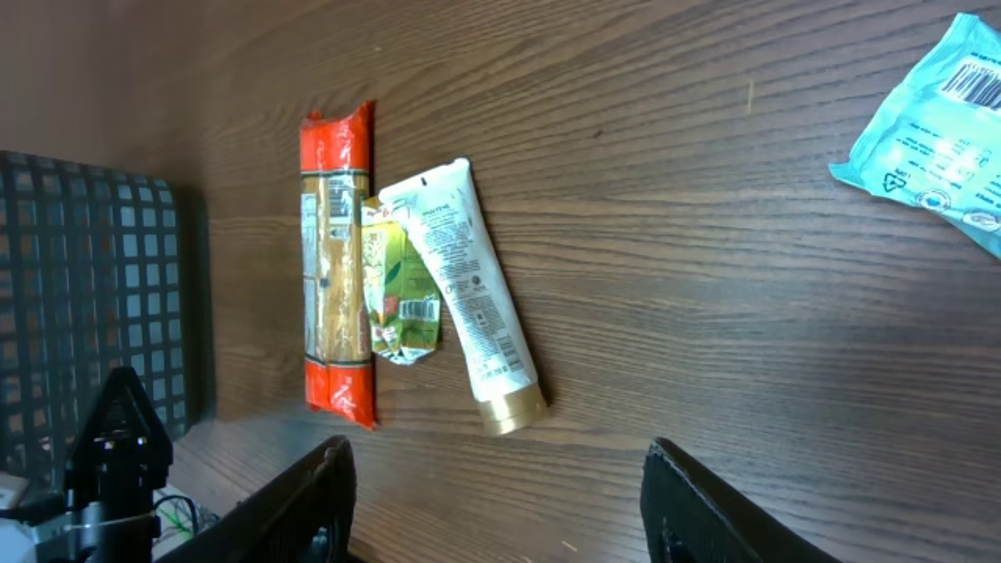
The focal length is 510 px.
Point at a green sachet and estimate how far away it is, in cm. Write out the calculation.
Pixel: (398, 290)
Edge pixels: (393, 218), (411, 363)
Span in pixels = √((411 − 393)² + (363 − 218)²) = 146 px
True span ≈ 12.2 cm
Depth = focal length × true span / span in pixels = 510 × 12.2 / 146 = 42.6 cm
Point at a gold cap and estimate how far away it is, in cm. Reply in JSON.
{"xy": [513, 412], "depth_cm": 35.0}
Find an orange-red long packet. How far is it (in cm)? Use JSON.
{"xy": [335, 257], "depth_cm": 47.7}
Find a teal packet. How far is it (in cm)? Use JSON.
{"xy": [936, 129], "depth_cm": 22.5}
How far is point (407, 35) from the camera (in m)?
0.446
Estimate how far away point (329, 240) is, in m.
0.478
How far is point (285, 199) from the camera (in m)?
0.573
